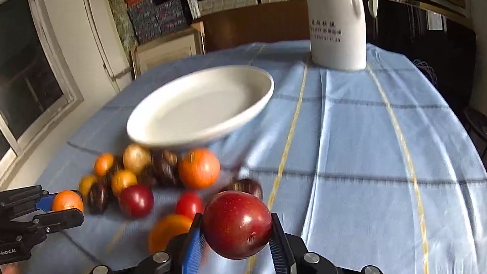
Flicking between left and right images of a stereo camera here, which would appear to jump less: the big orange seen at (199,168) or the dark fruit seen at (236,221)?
the big orange

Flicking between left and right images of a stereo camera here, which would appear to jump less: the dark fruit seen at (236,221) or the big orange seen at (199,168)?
the big orange

